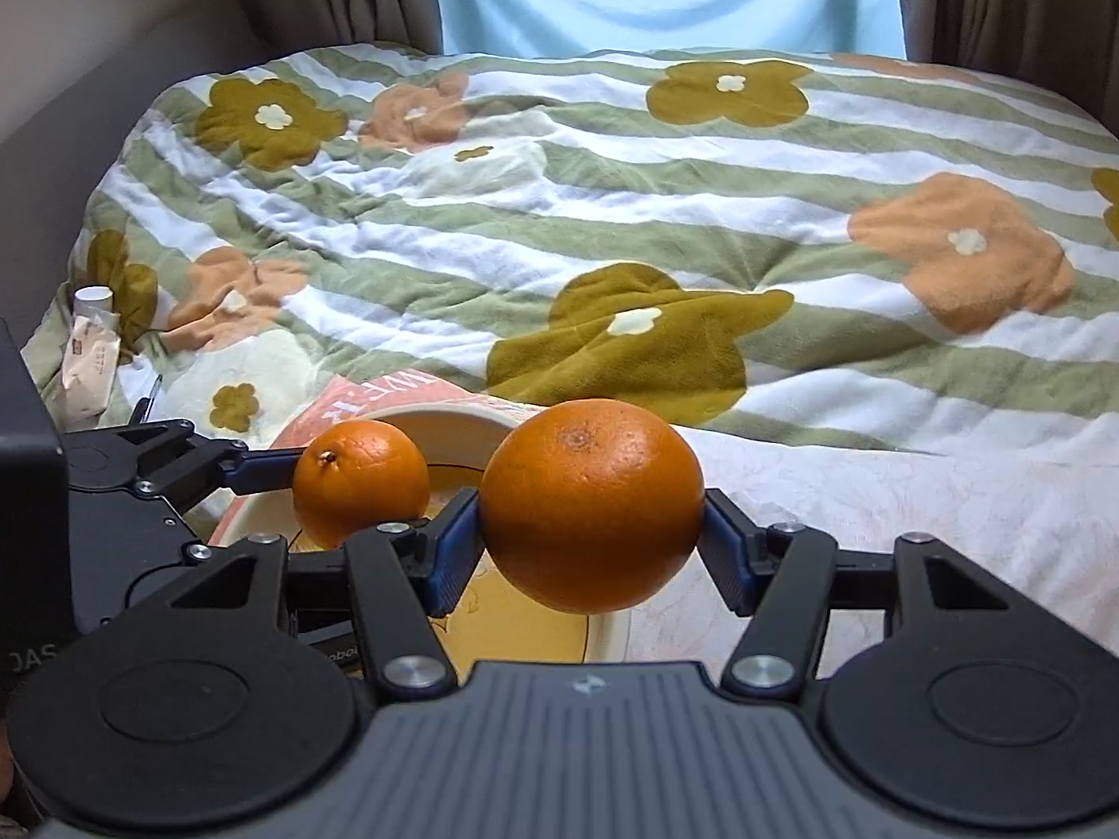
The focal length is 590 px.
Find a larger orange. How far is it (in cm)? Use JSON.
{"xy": [589, 500], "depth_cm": 11.4}
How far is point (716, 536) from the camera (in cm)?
11.4
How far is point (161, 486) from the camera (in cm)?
16.5
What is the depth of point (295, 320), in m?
0.719
